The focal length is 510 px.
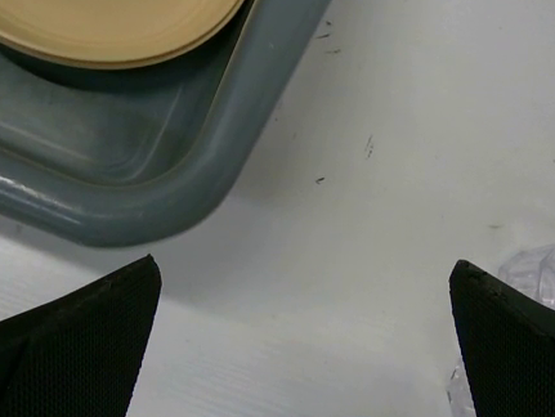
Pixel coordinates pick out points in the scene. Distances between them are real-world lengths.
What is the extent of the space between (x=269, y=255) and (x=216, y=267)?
0.035m

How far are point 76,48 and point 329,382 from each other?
0.257m

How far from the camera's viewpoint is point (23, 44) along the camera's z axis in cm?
27.8

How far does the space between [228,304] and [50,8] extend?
0.201m

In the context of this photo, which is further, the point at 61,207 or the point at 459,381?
the point at 459,381

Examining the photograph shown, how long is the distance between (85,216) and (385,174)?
24.5cm

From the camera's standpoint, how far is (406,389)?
13.70 inches

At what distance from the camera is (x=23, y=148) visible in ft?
1.013

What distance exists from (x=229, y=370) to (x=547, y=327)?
0.258m

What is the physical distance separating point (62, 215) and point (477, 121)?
33.1 centimetres

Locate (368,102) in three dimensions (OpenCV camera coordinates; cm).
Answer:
(6.8, -7.9, 37.3)

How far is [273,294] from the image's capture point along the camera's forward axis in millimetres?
335

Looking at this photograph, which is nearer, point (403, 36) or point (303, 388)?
point (303, 388)

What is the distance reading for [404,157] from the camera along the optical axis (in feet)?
1.227

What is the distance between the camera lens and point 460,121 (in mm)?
391

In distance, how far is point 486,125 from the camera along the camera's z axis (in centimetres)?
39.7

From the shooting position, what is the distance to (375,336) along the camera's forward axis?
348mm

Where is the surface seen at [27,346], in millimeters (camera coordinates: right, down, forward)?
(-42, 23, 89)

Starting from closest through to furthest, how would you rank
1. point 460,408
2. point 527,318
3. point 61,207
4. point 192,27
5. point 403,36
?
point 527,318 < point 61,207 < point 192,27 < point 460,408 < point 403,36

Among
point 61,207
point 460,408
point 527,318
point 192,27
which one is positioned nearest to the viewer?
point 527,318

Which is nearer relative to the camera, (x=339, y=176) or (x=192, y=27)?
(x=192, y=27)

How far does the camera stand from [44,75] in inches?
12.27

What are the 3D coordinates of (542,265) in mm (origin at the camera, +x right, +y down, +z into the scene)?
(211, 46, 385)
